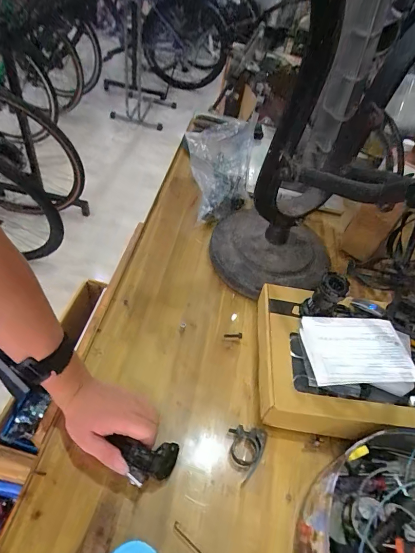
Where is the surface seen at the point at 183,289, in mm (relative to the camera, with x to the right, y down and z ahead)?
(-48, 25, 695)

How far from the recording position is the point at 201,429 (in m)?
0.505

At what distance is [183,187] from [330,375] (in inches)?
21.16

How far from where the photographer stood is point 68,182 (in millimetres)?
1646

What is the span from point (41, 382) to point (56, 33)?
2518 millimetres

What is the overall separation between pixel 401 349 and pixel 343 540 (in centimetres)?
26.2

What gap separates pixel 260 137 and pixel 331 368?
2.366 ft

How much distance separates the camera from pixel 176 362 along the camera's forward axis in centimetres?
57.6

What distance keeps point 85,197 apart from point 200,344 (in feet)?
5.306

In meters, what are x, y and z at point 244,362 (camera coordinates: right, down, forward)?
(0.061, 0.142, 0.588)

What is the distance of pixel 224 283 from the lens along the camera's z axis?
0.686 m

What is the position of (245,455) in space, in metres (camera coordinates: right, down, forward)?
(0.054, 0.252, 0.502)

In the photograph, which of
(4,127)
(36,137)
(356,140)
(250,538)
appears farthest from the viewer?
(4,127)

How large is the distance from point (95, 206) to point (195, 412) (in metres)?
1.693

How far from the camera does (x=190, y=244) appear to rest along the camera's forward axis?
771 mm

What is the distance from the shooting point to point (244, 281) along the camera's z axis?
26.51 inches

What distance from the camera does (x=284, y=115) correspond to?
82.7cm

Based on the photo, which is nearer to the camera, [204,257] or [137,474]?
[137,474]

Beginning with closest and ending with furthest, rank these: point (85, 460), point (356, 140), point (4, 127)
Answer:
point (85, 460) < point (356, 140) < point (4, 127)

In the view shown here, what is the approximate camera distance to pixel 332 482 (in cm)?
40.5

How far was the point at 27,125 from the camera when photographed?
158.1 centimetres

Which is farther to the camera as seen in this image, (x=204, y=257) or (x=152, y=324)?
(x=204, y=257)
